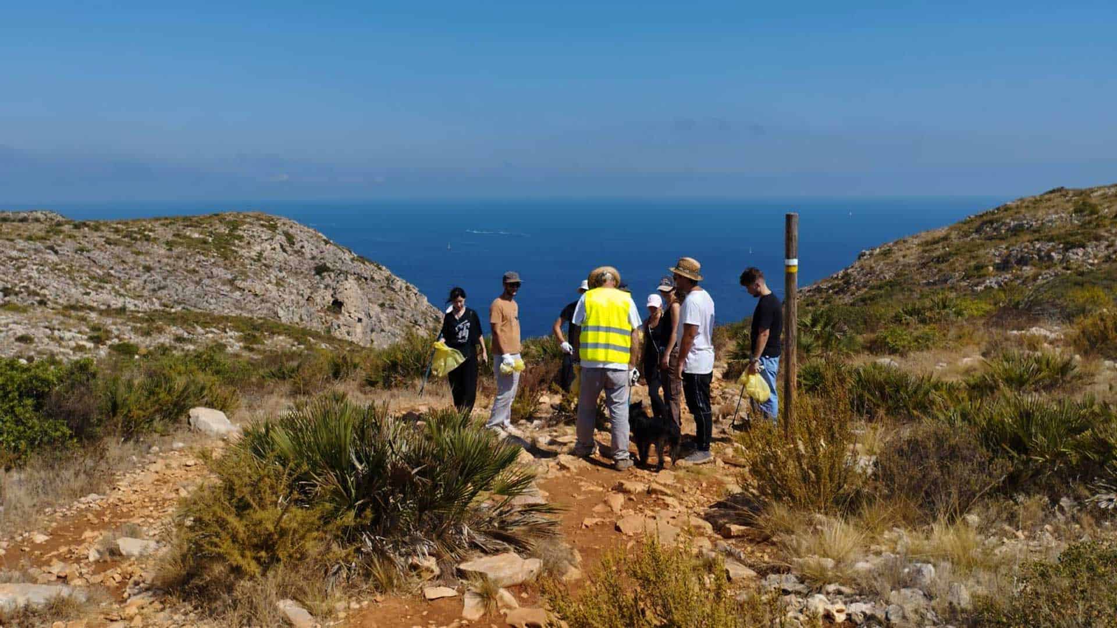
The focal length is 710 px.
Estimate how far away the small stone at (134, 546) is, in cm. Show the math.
Endpoints: (115, 543), (157, 548)
True size ≈ 27.2 cm
Size in the image = √((157 - 115)² + (548 - 543)²) = 42 px
Distance = focal length × true size / size in the image = 710 × 27.2 / 42 = 459.8 cm
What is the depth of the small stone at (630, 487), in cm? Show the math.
Endpoints: (614, 486), (647, 489)
True size ≈ 27.2 cm
Size in the image = √((647 - 614)² + (489 - 486)²) = 33 px
Distance = focal length × true size / size in the image = 710 × 27.2 / 33 = 585.2 cm
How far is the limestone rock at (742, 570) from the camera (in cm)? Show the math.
Endpoints: (724, 561), (756, 578)
True size ≈ 20.9 cm
Size in the image = √((756 - 724)² + (578 - 561)²) = 36 px
Distance = focal length × true size / size in the image = 710 × 20.9 / 36 = 412.2 cm
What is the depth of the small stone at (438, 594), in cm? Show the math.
Endpoints: (422, 594), (457, 591)
True size ≈ 19.8 cm
Size in the image = √((457 - 422)² + (594 - 591)²) = 35 px
Distance = focal length × true size / size in the image = 710 × 19.8 / 35 = 401.7 cm
